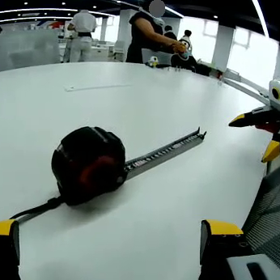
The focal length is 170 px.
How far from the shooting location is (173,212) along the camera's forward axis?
0.208 m

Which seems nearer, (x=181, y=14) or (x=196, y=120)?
(x=196, y=120)

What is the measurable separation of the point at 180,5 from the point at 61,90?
19.493 feet

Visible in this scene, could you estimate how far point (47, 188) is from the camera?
194mm

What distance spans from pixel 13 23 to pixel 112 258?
289.61 inches

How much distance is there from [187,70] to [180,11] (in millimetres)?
4949

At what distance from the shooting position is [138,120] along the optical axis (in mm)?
416

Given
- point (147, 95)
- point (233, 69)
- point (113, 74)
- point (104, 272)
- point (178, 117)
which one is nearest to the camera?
point (104, 272)

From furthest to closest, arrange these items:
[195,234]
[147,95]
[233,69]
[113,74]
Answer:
[233,69]
[113,74]
[147,95]
[195,234]

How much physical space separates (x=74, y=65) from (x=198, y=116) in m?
0.809

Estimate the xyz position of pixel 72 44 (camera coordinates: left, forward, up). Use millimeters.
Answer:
(1001, 2220, 1511)

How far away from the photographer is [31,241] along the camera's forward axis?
129 mm

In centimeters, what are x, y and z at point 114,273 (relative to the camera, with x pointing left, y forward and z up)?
(2.0, 12.8, -12.9)

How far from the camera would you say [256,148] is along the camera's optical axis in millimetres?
437

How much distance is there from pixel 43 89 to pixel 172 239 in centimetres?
56.9

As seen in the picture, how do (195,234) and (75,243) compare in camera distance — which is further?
(195,234)

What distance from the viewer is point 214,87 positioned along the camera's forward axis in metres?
1.184

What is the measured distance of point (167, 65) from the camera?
1419 mm

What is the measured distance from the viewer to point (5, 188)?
16.9 centimetres

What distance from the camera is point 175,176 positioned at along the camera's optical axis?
0.881 feet

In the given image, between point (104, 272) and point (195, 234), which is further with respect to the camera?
point (195, 234)

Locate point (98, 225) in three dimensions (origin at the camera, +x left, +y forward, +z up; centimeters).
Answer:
(4.4, 17.1, -9.6)

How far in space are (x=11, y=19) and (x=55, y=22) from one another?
68.71 inches
